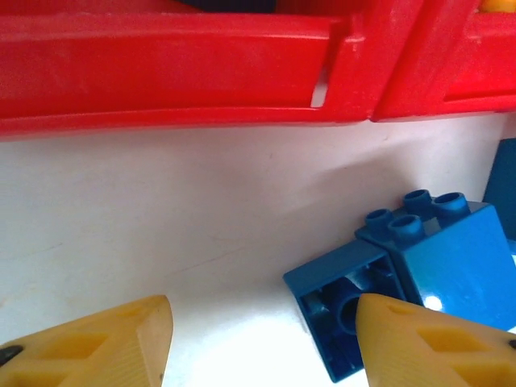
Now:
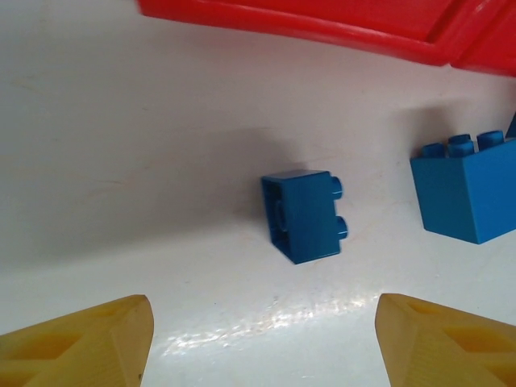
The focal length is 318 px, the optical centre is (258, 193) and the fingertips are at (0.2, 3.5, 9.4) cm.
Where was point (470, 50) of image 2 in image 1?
[381, 105]
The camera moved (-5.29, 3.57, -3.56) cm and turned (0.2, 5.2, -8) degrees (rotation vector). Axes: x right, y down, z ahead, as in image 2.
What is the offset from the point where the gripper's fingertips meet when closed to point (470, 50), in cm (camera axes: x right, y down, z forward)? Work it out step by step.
In image 1: (381, 105)
Lens distortion: small
Without the rotation = (381, 105) rotated by (-0.2, -5.2, 8) degrees = (359, 124)
Parallax in x = 359 - 470 = -111 px
Pixels from centre = 359 - 258 = 101 px
Depth = (focal length × move right - pixels from centre × move ahead) / parallax = (318 × (-5.29) - 101 × (-3.56)) / (-111) = (-1682.22 - (-359.56)) / (-111) = -1322.66 / (-111) = 11.9 cm
Right of the camera = (x - centre x) × depth / focal length = (470 - 258) × 11.9 / 318 = 7.9 cm
Down from the camera = (y - centre y) × depth / focal length = (50 - 193) × 11.9 / 318 = -5.4 cm
From the fingertips = (right, down, depth) - fingertips = (7.9, -5.4, 11.9) - (0.2, 3.5, 9.4) = (7.7, -8.9, 2.5) cm
Between the fingers? no
